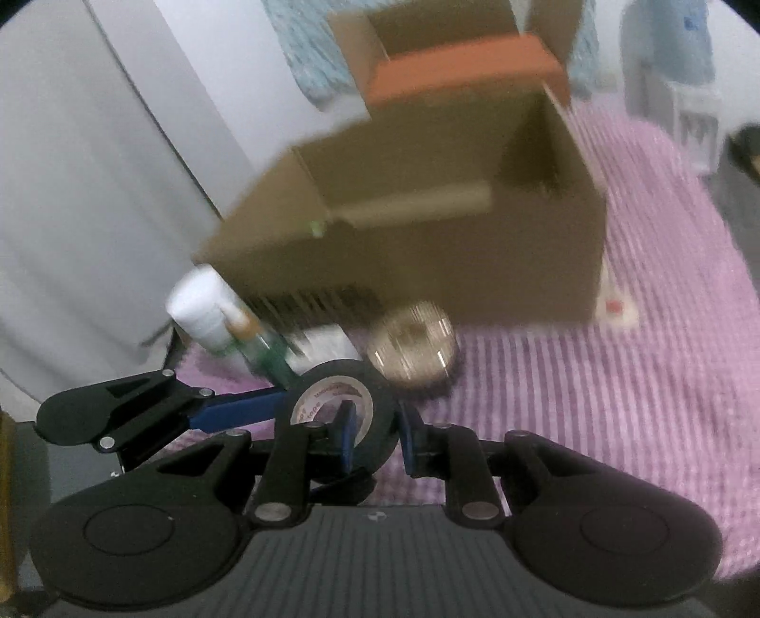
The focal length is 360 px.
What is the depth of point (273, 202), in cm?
35.6
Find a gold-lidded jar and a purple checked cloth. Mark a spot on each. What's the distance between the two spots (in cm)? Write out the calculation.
Gold-lidded jar: at (413, 346), depth ≈ 20.4 cm
Purple checked cloth: at (618, 381), depth ≈ 17.8 cm
Offset in the image plane ≈ 12.7 cm
Depth offset = 20.4 − 17.8 = 2.6 cm
Distance = √(offset in the image plane² + depth offset²) = √(12.7² + 2.6²) = 13.0 cm
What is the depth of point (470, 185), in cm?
35.8
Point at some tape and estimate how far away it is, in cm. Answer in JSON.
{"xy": [375, 414], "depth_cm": 13.7}
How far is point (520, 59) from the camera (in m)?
0.49
